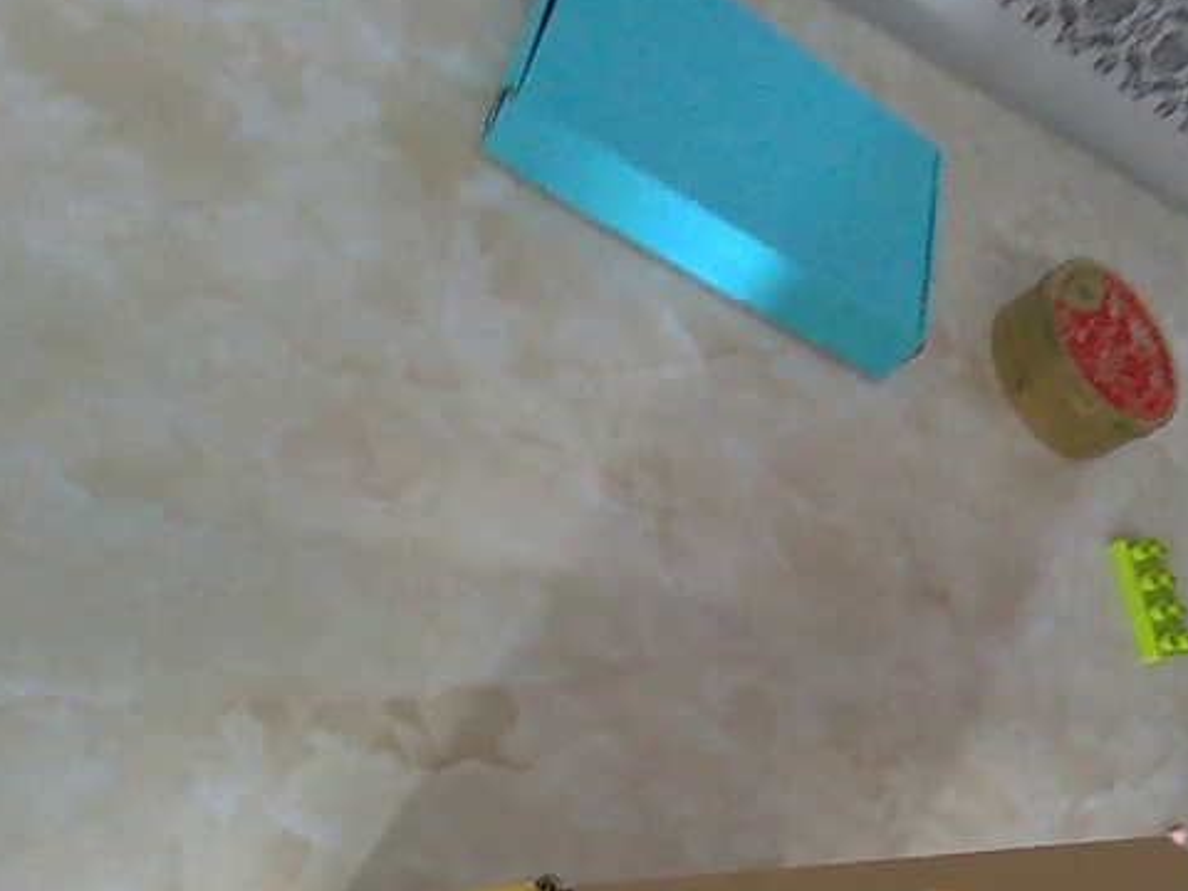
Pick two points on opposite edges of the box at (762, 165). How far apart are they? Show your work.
Actual size ~ 19.7 cm
Edge pixels: (526, 31), (932, 262)
Apparent size = sqrt((932 - 526)**2 + (262 - 31)**2) = 467 px
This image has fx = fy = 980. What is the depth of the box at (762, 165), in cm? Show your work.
Depth = focal length * actual size / apparent size = 980 * 19.7 / 467 = 41.3 cm
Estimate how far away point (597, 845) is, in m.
0.304
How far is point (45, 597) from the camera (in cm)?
24.7
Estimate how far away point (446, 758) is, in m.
0.288
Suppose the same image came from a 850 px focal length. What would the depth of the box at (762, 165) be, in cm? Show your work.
Depth = focal length * actual size / apparent size = 850 * 19.7 / 467 = 35.9 cm
